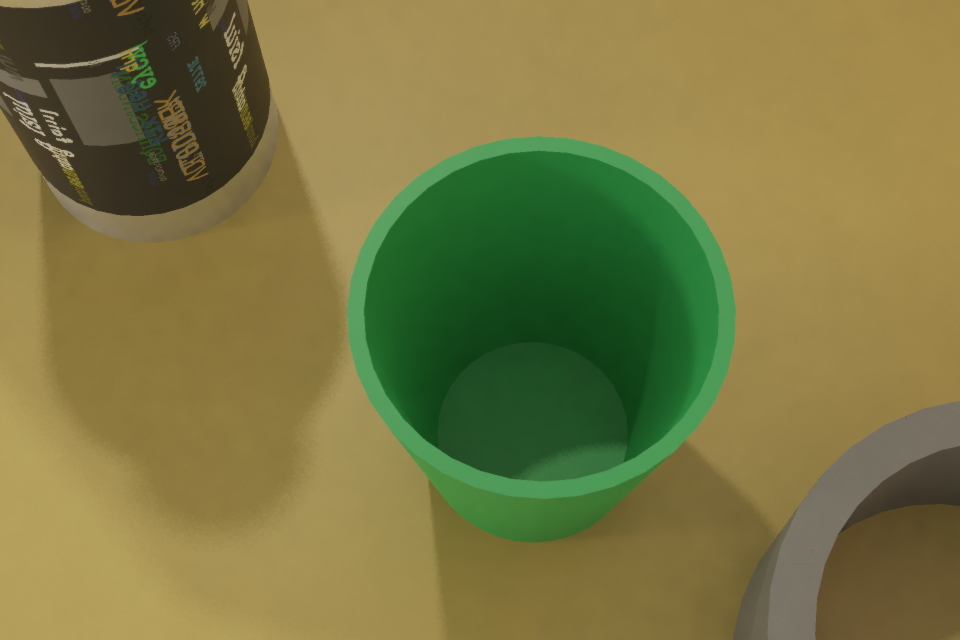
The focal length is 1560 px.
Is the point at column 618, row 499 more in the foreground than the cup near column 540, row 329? yes
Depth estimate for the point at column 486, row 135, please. 374 mm
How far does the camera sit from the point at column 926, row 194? 367 mm
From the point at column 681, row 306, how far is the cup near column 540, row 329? 56 mm
